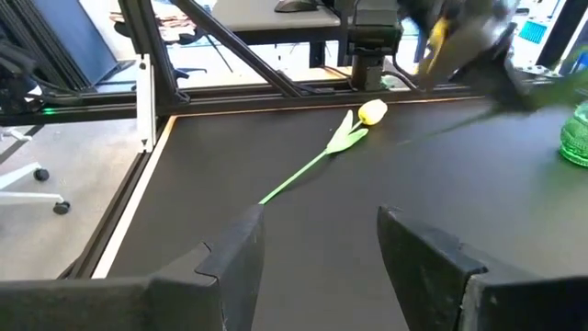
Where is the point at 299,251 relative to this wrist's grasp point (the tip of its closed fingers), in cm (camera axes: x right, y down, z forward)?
(-1.1, 6.7, 19.3)

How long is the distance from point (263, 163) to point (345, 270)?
0.622 feet

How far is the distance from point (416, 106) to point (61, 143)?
2.230m

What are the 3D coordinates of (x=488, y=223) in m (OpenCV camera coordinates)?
(0.205, 0.063, 0.326)

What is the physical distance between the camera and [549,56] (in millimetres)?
1989

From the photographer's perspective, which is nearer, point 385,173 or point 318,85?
point 385,173

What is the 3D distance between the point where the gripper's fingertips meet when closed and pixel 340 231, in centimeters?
22.1

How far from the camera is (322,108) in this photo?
532mm

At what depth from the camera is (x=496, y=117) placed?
1.642 feet

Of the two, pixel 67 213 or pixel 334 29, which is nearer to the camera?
pixel 334 29

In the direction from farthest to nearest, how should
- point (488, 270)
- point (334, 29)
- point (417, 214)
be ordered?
point (334, 29) > point (417, 214) > point (488, 270)

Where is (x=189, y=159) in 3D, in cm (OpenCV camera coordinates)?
(-15.6, -0.9, 42.2)

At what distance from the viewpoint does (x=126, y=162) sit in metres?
1.749

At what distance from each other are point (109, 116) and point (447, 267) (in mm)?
582

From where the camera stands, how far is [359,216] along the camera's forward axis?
1.102 ft

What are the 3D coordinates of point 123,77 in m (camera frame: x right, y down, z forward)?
(-1.610, -0.801, 2.702)

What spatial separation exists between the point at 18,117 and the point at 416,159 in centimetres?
63.8

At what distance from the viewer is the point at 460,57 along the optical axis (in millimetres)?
188

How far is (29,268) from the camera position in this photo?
3.967 feet

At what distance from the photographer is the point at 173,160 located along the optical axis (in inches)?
16.56

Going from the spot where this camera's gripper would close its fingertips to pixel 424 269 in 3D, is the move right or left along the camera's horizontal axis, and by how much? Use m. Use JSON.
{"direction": "right", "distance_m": 0.021}

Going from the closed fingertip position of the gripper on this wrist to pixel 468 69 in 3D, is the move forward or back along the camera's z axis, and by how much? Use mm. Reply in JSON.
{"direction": "forward", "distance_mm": 81}

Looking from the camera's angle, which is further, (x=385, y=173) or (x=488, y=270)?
(x=385, y=173)

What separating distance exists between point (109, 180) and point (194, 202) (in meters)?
1.566

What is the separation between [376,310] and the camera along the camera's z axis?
0.255 metres

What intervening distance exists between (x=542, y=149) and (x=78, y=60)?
307.8 cm

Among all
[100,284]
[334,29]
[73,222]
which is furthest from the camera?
[73,222]
